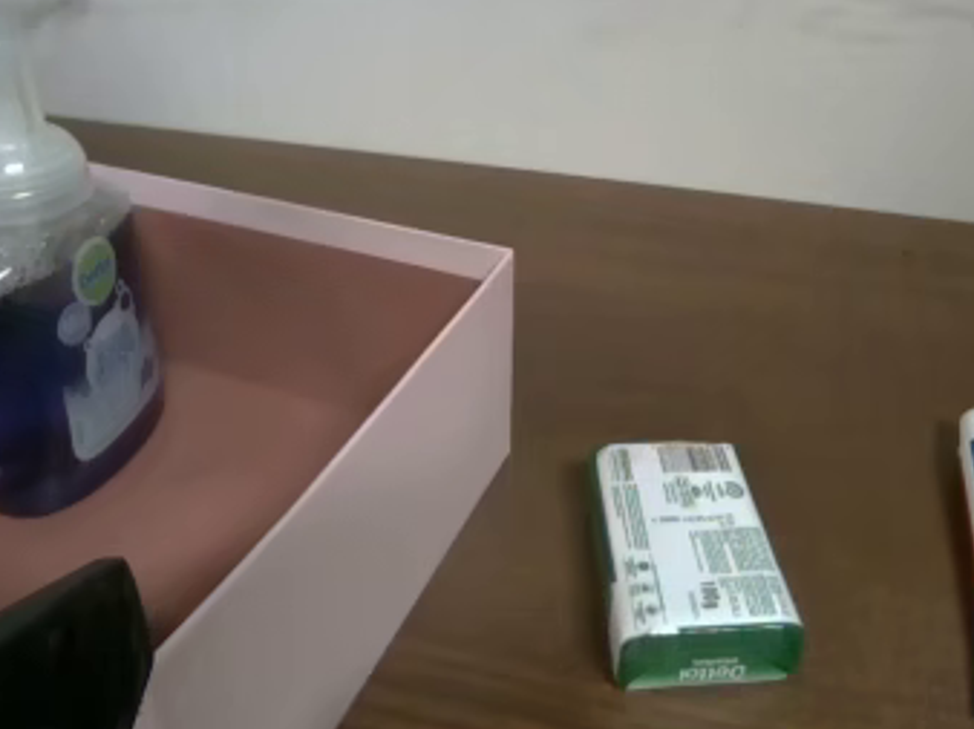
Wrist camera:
1. Looking at a transparency of this image from its reverse side, is the small bottle located at [21, 260] to the right or left?
right
2. Which vertical edge of the frame is not the closest one to the small bottle located at [21, 260], right or left?
right
